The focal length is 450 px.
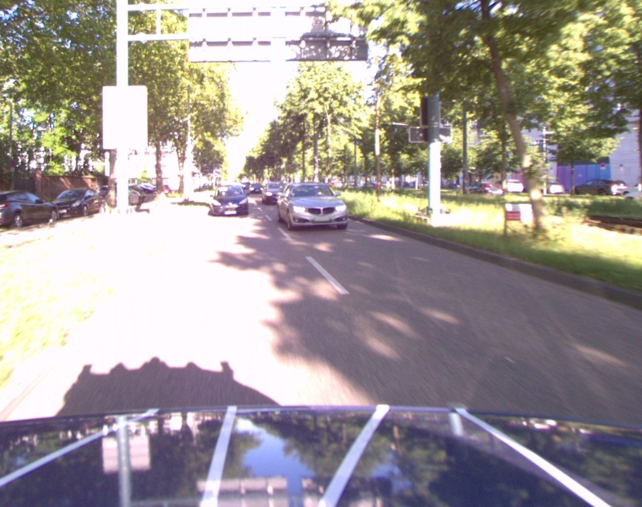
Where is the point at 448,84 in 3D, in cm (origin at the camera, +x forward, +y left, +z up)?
(1111, -295, 413)

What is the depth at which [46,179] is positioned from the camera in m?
35.9

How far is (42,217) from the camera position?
15.5 meters

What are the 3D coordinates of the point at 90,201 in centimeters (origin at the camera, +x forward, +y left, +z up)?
(1991, 1135, 241)

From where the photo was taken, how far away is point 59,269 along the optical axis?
7.36 m

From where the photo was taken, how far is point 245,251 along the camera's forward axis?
1059cm

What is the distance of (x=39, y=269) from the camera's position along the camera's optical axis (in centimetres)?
703

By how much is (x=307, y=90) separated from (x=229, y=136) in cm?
2607

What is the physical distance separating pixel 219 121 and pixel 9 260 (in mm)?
41331

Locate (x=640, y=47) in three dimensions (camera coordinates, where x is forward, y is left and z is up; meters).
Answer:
(20.26, -12.78, 8.65)

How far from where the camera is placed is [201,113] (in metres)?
43.6

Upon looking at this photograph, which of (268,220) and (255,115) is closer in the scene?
(268,220)

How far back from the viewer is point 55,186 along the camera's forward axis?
37.6m

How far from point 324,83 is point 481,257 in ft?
64.5

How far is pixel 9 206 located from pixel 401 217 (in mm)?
13468

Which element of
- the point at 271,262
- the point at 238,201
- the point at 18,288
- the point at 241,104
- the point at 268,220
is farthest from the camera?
the point at 241,104

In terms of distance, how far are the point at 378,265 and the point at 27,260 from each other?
22.3 feet

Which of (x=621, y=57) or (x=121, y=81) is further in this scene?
(x=621, y=57)

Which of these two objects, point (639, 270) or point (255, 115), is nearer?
point (639, 270)

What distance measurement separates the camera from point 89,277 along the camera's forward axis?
22.1ft

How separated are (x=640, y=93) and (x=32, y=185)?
40.0 metres

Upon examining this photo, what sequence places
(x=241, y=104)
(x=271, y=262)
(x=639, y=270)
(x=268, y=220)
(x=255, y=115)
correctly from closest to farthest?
(x=639, y=270) < (x=271, y=262) < (x=268, y=220) < (x=241, y=104) < (x=255, y=115)

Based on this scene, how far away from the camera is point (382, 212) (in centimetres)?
1559
